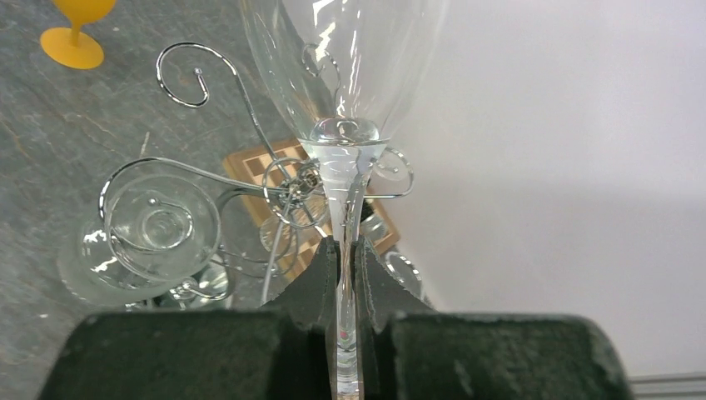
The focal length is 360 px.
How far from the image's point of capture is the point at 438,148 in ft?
2.288

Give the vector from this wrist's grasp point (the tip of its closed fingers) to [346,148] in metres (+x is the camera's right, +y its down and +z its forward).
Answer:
(0.000, -0.034, -0.037)

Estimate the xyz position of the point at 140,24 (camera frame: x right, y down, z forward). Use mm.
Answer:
(-374, -313, 631)

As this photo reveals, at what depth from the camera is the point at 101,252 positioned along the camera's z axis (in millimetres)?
192

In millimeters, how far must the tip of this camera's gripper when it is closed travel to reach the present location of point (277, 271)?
473

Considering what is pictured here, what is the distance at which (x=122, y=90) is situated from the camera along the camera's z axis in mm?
560

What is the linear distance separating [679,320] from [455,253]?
1.186 ft

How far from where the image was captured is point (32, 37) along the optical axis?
50.9 centimetres

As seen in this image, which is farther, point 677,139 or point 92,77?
point 92,77

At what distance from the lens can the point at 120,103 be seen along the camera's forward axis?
1.799 ft

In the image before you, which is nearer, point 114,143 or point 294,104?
point 294,104

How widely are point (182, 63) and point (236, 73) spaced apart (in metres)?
0.098

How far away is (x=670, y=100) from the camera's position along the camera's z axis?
476mm

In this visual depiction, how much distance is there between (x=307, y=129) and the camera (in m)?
0.112

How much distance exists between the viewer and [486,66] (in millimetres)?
598

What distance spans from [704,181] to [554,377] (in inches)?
25.54

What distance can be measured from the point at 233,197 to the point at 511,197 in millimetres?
489

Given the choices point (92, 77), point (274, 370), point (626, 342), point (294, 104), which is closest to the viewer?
point (274, 370)

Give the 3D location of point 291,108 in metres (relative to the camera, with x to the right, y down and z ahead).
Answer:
(-0.018, -0.029, 0.111)

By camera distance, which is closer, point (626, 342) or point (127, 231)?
point (127, 231)

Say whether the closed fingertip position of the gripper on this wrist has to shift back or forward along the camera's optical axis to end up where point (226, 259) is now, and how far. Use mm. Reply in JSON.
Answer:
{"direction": "forward", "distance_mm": 400}

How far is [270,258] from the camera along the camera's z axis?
584 mm

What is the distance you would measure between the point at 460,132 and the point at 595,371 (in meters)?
0.672

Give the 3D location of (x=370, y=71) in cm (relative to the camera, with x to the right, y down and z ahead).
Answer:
(0.6, -3.8, 10.6)

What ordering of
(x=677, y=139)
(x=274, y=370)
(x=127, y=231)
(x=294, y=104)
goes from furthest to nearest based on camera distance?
(x=677, y=139) > (x=127, y=231) > (x=294, y=104) > (x=274, y=370)

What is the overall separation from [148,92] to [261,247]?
0.316 metres

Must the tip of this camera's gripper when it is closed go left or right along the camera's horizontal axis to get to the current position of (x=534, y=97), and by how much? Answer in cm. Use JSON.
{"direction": "right", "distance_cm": 29.5}
